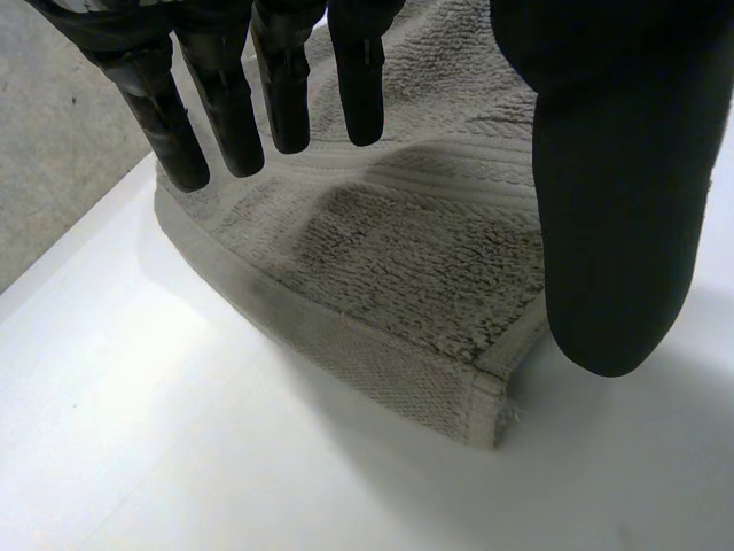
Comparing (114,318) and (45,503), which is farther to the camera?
(114,318)

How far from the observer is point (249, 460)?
0.155 meters

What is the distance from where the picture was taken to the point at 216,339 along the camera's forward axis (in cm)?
20.3

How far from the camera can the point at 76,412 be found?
0.229 metres

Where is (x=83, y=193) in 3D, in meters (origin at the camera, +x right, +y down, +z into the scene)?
(-0.375, -0.113, 0.588)

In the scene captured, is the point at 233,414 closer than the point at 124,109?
Yes

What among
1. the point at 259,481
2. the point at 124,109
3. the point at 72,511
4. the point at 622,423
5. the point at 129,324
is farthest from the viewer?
the point at 124,109

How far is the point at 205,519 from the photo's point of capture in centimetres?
14.9

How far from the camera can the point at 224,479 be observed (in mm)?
155

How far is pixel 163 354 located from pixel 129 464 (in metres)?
0.054

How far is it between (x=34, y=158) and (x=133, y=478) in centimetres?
54.3

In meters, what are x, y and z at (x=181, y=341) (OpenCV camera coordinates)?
(-0.090, 0.030, 0.216)

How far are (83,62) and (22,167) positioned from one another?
0.486 feet

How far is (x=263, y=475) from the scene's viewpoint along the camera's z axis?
0.149m

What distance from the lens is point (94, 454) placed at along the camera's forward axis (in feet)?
0.645

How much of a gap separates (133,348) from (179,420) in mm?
77

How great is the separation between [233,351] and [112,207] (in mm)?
413

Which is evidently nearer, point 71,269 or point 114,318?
point 114,318

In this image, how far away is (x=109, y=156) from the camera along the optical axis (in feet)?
1.941

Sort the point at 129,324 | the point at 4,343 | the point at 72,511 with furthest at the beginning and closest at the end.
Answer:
1. the point at 4,343
2. the point at 129,324
3. the point at 72,511

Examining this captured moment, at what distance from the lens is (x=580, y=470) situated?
11.5cm

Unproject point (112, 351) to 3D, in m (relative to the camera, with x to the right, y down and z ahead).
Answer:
(-0.141, 0.040, 0.247)

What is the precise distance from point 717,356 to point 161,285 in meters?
0.261
